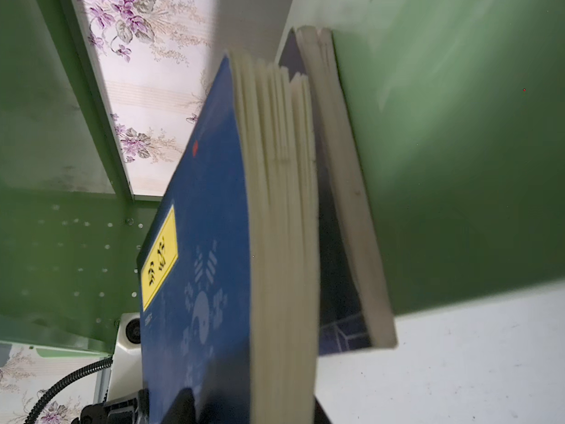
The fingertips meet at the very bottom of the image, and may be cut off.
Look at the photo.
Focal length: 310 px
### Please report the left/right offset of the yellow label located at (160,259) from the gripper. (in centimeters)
Left 3.8 centimeters

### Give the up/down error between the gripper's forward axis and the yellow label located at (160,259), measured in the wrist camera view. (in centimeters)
Up 1.1 centimeters

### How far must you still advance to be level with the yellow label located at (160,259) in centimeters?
6.1 centimeters

